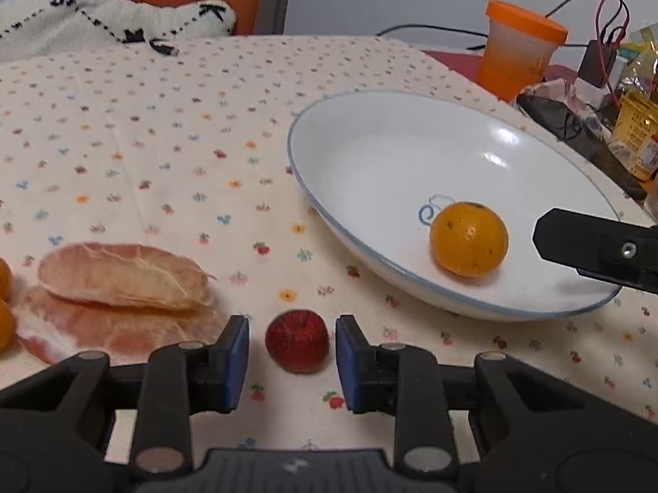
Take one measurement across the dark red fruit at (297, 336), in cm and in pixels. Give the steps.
True size ≈ 2.5 cm
Edge pixels: (297, 309), (297, 373)
Size in the image = 373 − 309 = 64 px
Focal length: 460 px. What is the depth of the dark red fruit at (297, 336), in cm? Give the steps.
Distance = focal length × true size ÷ size in the image = 460 × 2.5 ÷ 64 = 18.0 cm
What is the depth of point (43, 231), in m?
0.210
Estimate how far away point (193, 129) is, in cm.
30.8
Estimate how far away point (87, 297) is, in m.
0.157
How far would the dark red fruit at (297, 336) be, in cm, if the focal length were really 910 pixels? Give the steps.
Distance = focal length × true size ÷ size in the image = 910 × 2.5 ÷ 64 = 35.5 cm
